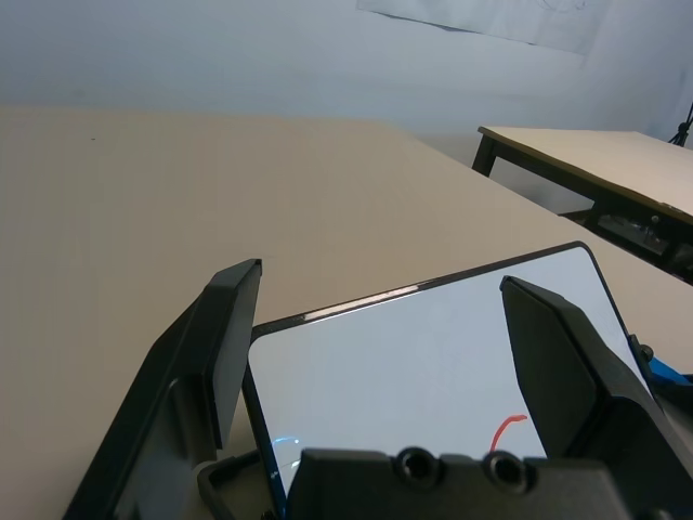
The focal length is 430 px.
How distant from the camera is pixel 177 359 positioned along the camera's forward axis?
0.080 metres

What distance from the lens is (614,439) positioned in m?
0.080

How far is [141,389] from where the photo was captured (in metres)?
0.073

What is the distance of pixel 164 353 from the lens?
0.081 metres

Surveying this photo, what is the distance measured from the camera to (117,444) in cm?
6.4

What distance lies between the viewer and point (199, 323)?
3.51 inches

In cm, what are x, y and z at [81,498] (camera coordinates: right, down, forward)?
(-3.5, 3.1, 5.6)

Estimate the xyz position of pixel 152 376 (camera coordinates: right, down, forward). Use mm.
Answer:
(-35, 20, 76)

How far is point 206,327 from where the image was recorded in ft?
0.288

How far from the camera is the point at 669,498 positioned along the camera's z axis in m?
0.069

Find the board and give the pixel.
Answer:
(433, 379)
